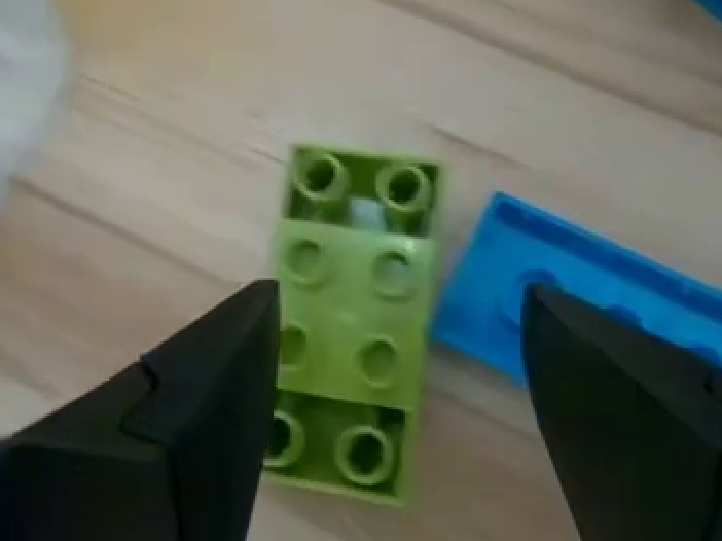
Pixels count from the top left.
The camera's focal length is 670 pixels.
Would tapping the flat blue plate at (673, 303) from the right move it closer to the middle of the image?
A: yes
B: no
A
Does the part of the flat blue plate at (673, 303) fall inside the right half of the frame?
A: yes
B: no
A
